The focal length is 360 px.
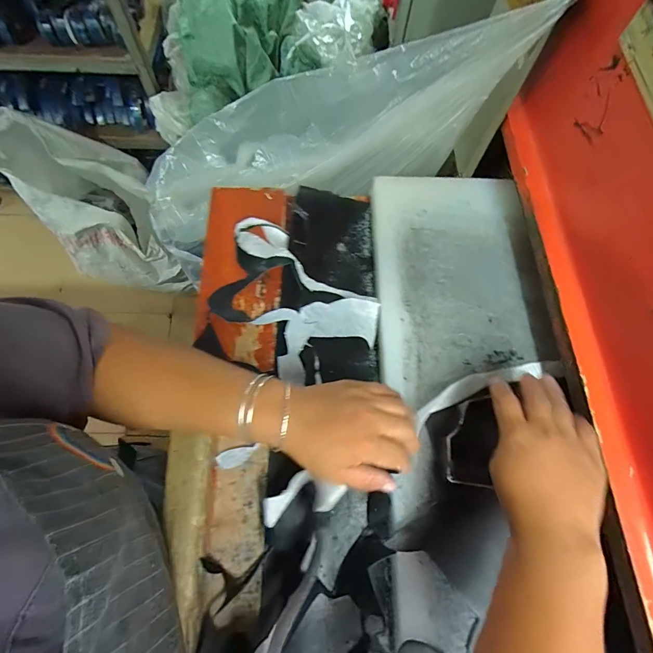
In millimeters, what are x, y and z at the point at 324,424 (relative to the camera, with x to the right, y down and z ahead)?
(-2, 84, 309)

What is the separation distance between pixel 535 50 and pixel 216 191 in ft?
1.47

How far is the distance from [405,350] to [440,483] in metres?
0.15

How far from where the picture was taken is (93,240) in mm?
1123

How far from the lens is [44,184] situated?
45.40 inches

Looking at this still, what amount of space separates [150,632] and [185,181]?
1.918 ft

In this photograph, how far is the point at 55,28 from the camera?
905 mm

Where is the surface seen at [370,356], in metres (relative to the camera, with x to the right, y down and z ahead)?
(0.059, 0.041, 0.481)

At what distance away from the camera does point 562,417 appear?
0.32 metres

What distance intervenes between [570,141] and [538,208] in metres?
0.08

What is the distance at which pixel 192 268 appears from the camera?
2.694 ft

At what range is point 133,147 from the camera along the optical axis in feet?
4.06

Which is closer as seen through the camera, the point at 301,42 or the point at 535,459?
the point at 535,459

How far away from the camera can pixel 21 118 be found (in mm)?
1008

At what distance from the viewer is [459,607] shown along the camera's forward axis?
0.36 m

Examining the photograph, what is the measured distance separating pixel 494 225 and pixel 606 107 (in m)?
0.17

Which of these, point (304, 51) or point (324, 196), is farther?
point (304, 51)

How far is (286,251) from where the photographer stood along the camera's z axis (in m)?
0.50

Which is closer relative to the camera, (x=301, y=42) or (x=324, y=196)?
(x=324, y=196)

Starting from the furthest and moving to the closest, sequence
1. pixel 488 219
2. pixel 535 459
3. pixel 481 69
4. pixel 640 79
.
pixel 488 219 → pixel 481 69 → pixel 640 79 → pixel 535 459

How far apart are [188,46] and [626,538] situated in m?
1.30

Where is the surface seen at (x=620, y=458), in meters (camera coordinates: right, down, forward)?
(0.281, 0.126, 0.344)

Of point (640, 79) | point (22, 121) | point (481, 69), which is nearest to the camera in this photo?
point (640, 79)
